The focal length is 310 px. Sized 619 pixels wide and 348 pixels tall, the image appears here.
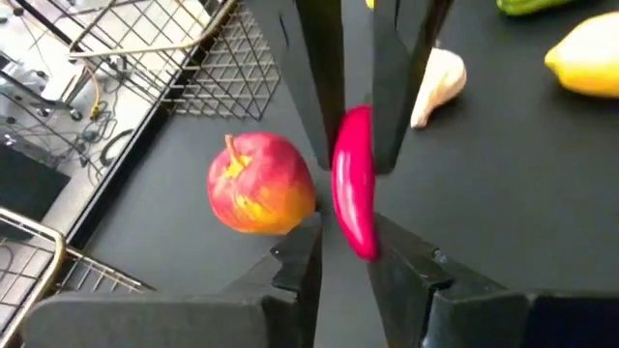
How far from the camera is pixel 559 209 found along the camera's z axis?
207 millimetres

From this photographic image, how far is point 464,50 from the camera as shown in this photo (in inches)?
11.91

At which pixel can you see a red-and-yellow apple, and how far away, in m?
(262, 184), 0.207 m

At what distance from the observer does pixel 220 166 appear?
226mm

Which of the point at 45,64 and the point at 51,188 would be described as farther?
the point at 45,64

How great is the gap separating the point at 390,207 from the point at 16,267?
2.515 metres

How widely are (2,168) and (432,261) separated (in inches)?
100.36

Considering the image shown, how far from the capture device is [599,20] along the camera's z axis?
215 mm

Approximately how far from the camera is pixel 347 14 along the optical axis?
399mm

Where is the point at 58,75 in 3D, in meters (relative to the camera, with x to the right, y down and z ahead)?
(-2.148, -0.858, 2.626)

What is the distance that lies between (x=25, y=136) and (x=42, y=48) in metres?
1.125

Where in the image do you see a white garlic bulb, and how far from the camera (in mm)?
(434, 81), 256 mm

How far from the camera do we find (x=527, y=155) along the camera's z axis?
0.761ft

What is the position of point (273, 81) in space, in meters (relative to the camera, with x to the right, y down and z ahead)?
(-0.048, -0.118, 0.388)

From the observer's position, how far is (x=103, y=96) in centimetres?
254.3

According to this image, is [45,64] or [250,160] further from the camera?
[45,64]

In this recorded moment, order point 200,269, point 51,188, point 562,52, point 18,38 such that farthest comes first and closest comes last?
point 18,38 > point 51,188 > point 200,269 > point 562,52

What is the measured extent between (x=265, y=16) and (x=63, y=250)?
0.181m

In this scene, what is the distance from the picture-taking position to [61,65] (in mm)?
2825
